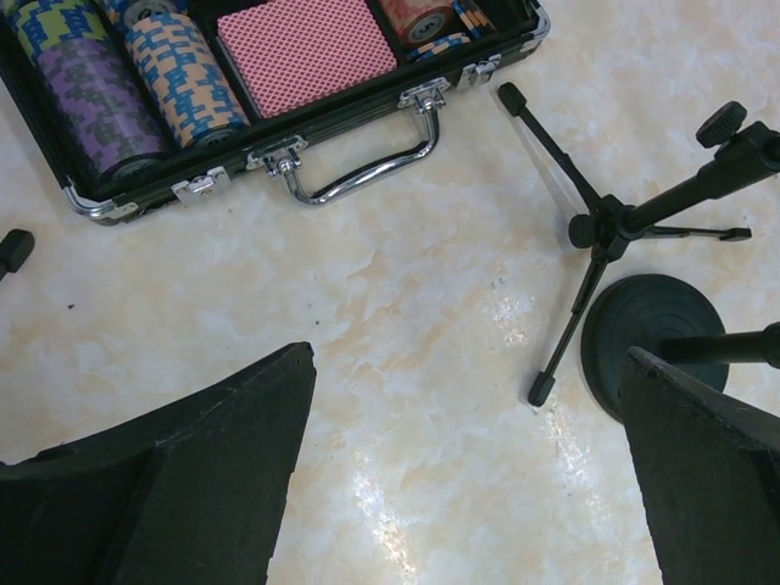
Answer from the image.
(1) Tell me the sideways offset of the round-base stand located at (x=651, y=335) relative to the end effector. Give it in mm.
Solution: Right by 128 mm
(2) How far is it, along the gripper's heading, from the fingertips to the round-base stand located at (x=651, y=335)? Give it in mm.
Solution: Approximately 125 mm
